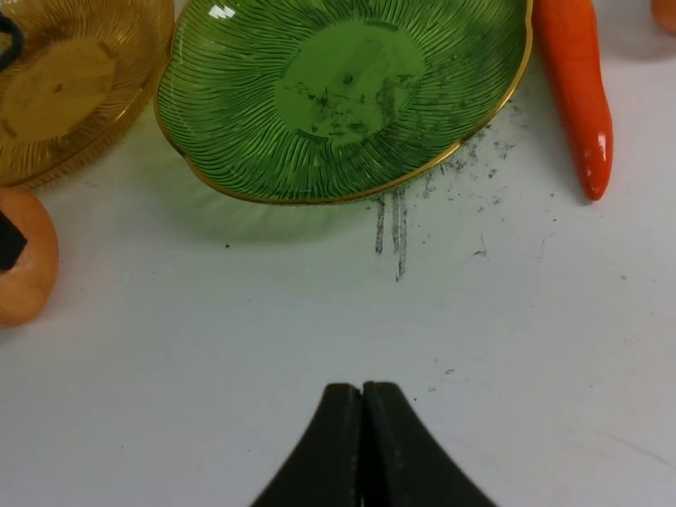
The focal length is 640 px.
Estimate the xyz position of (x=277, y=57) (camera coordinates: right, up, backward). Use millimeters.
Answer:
(-45, 145, -476)

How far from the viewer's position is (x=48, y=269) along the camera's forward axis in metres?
0.42

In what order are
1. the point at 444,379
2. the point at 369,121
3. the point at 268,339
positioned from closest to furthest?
the point at 444,379
the point at 268,339
the point at 369,121

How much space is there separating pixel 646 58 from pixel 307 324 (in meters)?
0.26

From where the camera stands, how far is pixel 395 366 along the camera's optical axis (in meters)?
0.35

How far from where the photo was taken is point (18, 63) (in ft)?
1.83

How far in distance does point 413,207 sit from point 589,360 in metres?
0.13

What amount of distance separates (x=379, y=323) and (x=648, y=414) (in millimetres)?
142

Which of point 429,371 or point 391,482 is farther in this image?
point 429,371

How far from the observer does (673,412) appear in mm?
299

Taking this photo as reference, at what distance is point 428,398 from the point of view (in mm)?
334

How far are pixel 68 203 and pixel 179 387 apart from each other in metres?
0.18

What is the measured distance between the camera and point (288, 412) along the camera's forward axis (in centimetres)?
35.3

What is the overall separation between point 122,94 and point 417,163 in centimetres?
24.3

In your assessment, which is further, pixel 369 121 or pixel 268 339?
pixel 369 121

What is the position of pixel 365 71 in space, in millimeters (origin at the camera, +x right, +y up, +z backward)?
(19, 127, -448)

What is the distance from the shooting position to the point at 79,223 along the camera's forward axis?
0.46 metres

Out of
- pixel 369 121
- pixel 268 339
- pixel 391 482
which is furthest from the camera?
pixel 369 121

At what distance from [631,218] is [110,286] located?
324mm

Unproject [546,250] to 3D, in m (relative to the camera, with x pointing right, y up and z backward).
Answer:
(0.115, 0.002, -0.353)

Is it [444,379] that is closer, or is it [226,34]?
[444,379]

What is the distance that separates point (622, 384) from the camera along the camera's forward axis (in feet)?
1.02

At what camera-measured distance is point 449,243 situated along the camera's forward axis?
372 mm
